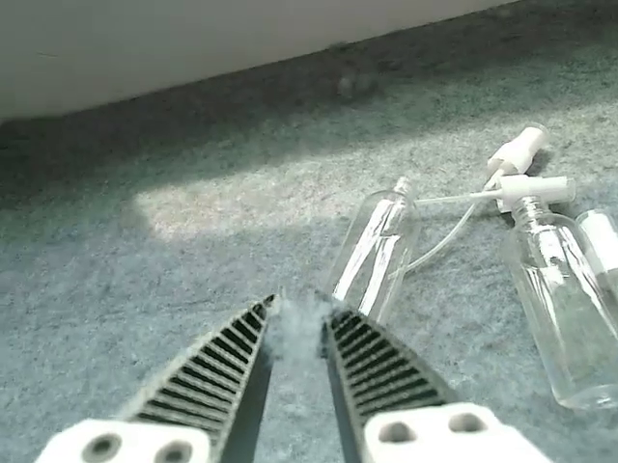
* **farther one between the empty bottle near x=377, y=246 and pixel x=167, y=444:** empty bottle near x=377, y=246
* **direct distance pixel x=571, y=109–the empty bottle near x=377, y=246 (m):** 0.189
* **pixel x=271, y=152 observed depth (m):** 0.379
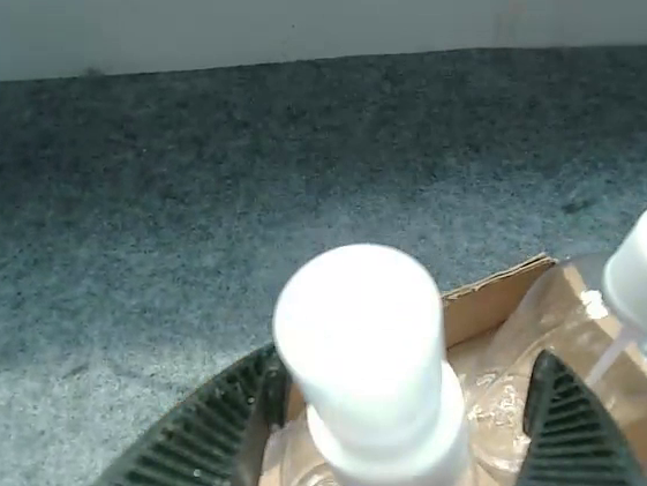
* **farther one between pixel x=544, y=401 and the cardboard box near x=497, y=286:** cardboard box near x=497, y=286
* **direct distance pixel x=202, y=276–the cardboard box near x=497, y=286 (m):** 0.124
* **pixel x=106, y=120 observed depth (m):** 0.279
